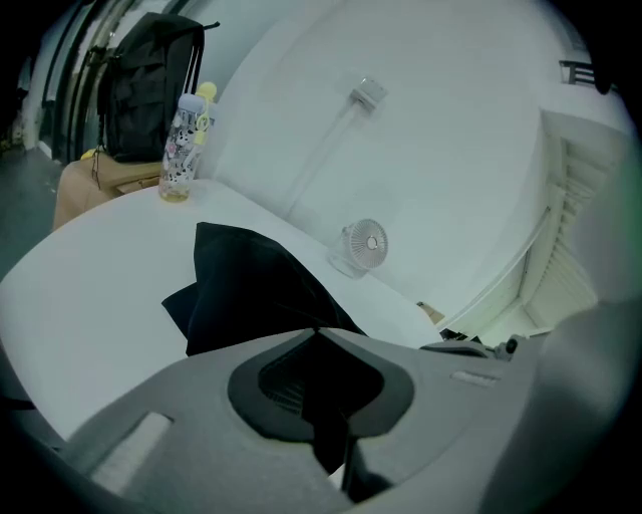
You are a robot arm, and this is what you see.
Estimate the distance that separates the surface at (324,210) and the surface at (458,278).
1.117 meters

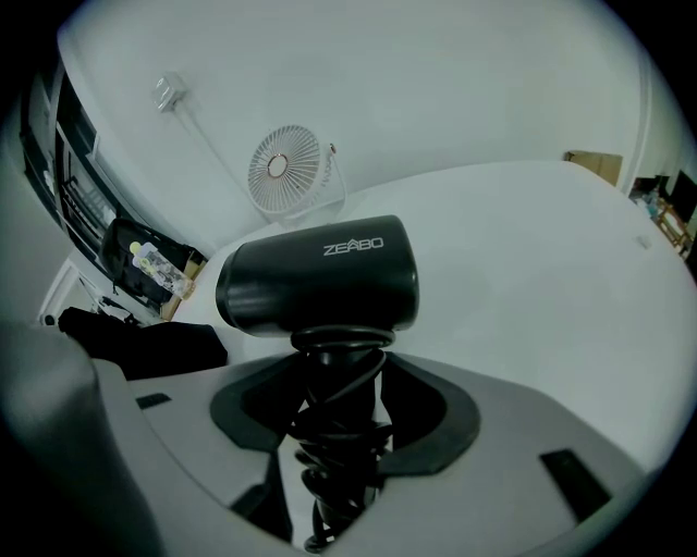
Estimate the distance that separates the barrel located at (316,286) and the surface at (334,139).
0.385 meters

